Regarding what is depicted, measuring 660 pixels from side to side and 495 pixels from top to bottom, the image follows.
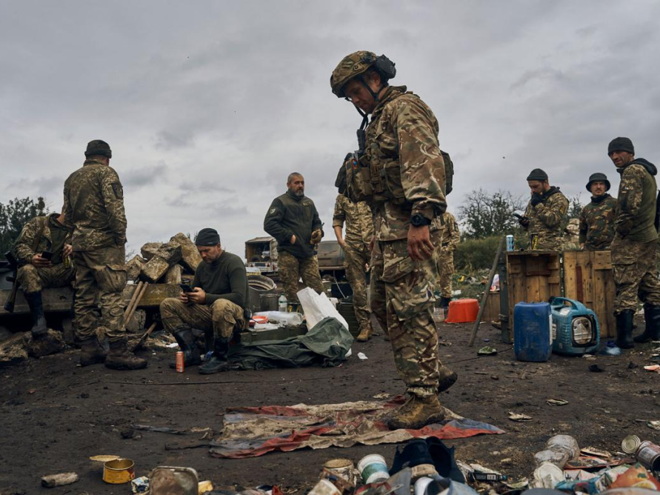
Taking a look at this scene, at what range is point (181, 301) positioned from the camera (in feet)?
20.3

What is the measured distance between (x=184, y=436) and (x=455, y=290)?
11.8 m

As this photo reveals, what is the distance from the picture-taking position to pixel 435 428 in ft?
11.4

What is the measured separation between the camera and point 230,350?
6270 mm

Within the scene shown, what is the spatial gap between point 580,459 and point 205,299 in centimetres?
432

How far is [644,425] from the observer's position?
356 cm

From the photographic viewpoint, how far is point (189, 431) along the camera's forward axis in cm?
381

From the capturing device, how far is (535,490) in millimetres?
2085

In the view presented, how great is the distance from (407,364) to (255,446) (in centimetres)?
111

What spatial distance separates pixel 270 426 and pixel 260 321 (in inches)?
146

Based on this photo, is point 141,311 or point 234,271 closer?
point 234,271

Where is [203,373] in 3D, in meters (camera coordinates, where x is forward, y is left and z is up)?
(5.90, 1.41, -1.40)

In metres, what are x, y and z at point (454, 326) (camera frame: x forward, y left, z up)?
(9.52, -2.23, -1.41)

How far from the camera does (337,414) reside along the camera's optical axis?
3.94m

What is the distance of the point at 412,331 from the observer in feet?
11.7

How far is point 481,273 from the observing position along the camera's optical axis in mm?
17861

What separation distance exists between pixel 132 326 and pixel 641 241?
22.4ft

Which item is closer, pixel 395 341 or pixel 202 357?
pixel 395 341

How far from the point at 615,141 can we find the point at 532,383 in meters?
3.48

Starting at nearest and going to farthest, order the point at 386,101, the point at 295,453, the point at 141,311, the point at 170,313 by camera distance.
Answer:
the point at 295,453, the point at 386,101, the point at 170,313, the point at 141,311

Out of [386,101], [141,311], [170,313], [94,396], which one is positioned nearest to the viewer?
[386,101]

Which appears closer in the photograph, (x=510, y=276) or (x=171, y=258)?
(x=510, y=276)

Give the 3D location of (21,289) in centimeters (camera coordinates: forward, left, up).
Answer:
(669, 390, -53)
